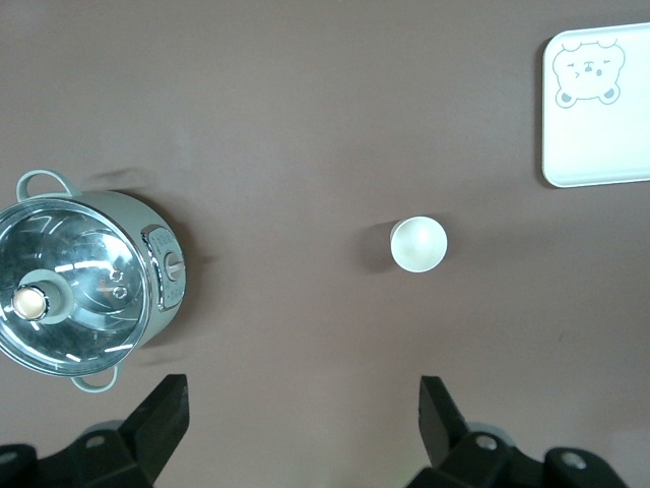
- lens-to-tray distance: 22.5 in.
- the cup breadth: 3.0 in.
